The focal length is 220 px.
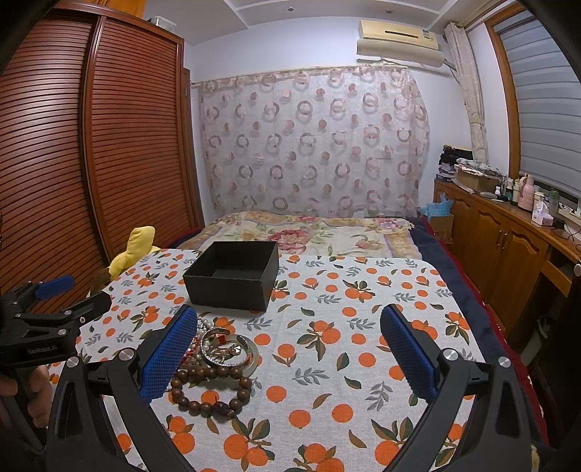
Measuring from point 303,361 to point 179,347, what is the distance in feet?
0.613

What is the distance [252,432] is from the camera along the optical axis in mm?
154

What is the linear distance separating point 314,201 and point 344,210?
0.317 m

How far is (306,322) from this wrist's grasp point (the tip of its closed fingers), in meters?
0.183

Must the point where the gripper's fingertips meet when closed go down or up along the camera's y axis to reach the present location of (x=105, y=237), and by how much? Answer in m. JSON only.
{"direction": "up", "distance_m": 0.068}

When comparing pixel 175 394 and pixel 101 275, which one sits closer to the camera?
pixel 175 394

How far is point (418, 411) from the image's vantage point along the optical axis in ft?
0.495

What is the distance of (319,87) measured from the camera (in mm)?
1735

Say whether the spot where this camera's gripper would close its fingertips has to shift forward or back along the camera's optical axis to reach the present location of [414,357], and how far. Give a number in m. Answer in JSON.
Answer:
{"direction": "back", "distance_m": 0.061}

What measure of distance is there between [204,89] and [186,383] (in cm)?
260.4

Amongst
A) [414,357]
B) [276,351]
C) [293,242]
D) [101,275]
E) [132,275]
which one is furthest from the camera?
[293,242]

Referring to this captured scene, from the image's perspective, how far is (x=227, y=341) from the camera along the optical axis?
268mm

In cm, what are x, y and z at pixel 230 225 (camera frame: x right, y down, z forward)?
(-37.7, -12.7, 140.5)

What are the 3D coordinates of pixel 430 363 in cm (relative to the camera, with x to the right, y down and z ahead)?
(5.0, 4.2, 5.9)

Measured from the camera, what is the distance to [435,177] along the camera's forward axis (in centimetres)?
185.7

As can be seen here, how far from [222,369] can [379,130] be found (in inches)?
86.92

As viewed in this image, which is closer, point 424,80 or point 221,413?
point 221,413

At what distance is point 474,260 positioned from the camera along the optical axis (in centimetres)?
120.6

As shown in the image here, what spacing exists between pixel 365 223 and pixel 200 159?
5.987 feet

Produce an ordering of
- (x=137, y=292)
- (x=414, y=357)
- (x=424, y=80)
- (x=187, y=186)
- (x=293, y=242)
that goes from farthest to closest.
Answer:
(x=424, y=80)
(x=187, y=186)
(x=293, y=242)
(x=137, y=292)
(x=414, y=357)

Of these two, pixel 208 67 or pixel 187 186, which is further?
pixel 208 67

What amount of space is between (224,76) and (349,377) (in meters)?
2.604

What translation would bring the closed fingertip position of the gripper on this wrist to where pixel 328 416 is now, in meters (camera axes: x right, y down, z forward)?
(0.037, 0.130, 0.039)

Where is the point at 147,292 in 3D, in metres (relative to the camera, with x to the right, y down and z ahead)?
(-0.274, 0.092, 0.367)

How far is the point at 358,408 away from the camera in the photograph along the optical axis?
172 millimetres

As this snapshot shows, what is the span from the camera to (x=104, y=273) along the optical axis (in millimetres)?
498

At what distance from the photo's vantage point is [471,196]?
4.075 feet
